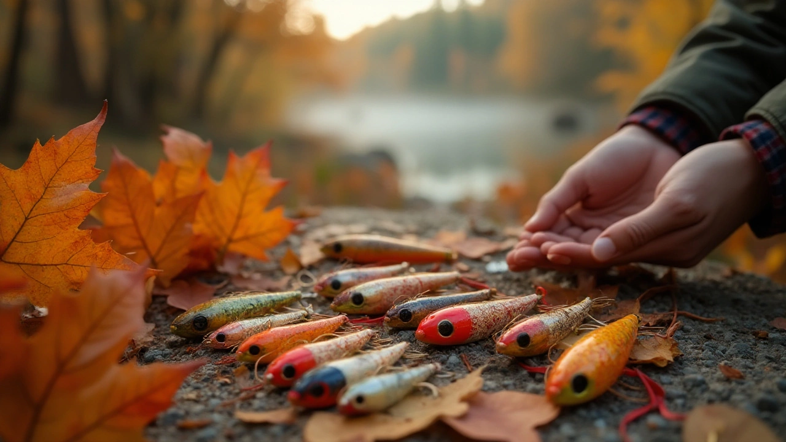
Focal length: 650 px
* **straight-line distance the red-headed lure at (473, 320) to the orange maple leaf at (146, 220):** 20.2 cm
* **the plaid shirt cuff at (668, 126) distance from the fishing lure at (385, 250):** 22.0 cm
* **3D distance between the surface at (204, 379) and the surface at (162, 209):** 11.6 cm
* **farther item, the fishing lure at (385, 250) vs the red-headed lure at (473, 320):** the fishing lure
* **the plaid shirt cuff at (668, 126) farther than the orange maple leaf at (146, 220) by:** 7.6 cm
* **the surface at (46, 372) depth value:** 25.0 cm
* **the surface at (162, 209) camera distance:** 38.6 cm
